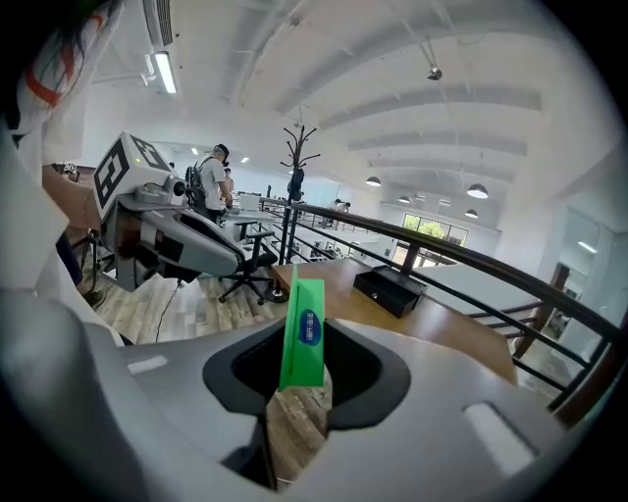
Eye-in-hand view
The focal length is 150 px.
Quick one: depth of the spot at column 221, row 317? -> Its depth is about 117.2 cm.
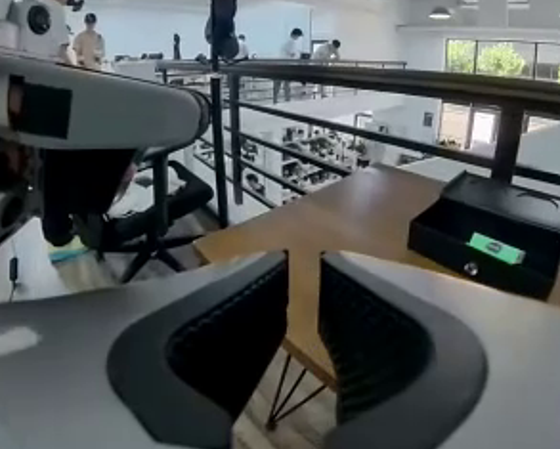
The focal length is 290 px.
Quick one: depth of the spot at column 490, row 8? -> Its depth is about 383.7 cm.
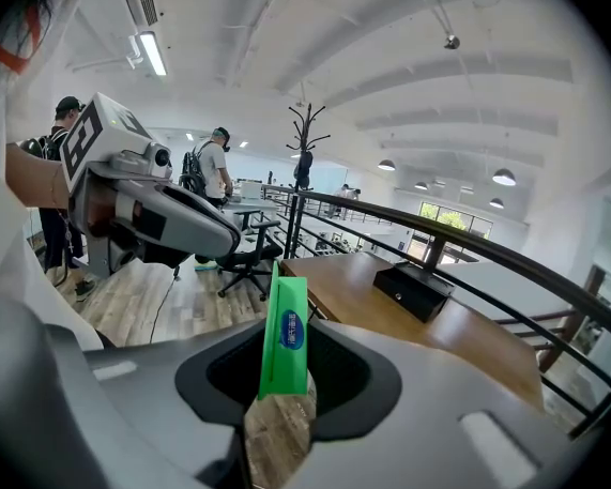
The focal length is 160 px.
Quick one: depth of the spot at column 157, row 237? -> Its depth is about 9.1 cm.
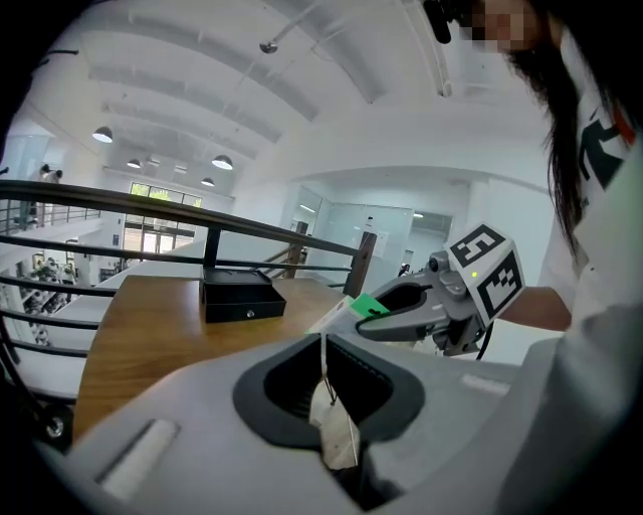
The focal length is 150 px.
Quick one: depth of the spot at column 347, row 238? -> Its depth is about 434.4 cm.
